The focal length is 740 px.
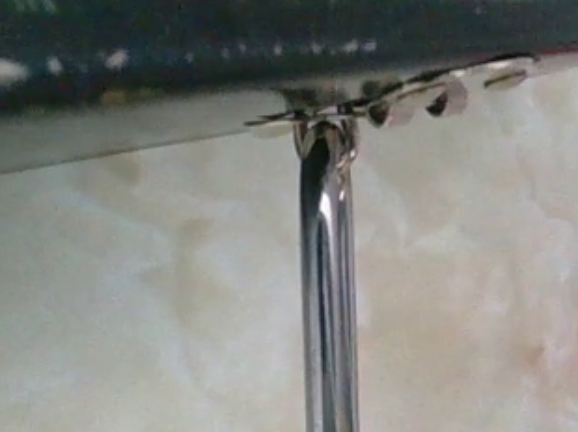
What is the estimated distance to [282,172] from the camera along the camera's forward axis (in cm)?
16.5

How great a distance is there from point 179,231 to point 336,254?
0.234ft

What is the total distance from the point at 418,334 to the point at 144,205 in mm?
87

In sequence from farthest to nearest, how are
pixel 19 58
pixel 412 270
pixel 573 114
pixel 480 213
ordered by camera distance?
pixel 573 114 → pixel 480 213 → pixel 412 270 → pixel 19 58

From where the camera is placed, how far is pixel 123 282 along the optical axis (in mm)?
137

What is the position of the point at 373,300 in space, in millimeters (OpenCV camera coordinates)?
(21, 21, 181)

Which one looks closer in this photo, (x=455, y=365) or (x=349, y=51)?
(x=349, y=51)

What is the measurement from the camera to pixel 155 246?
0.465 ft

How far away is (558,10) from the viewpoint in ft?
0.245

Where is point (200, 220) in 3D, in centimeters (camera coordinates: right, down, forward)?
(-1.8, 0.1, 14.9)

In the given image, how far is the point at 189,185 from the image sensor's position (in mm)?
148

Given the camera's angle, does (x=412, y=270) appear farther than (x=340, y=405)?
Yes

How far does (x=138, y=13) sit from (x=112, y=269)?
3.76 inches

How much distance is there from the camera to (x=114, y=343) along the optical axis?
0.134 metres

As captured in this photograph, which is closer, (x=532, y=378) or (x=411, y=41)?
(x=411, y=41)

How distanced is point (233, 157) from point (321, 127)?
81 mm

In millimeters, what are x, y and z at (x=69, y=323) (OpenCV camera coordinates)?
(-38, 19, 129)

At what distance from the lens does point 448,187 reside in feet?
0.674

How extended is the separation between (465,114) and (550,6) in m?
0.142

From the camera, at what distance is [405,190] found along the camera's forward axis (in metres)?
0.193

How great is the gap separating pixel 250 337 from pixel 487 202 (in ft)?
0.318

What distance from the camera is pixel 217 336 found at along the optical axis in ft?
0.490

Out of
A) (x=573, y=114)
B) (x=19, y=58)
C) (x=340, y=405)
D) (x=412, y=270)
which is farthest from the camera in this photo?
(x=573, y=114)
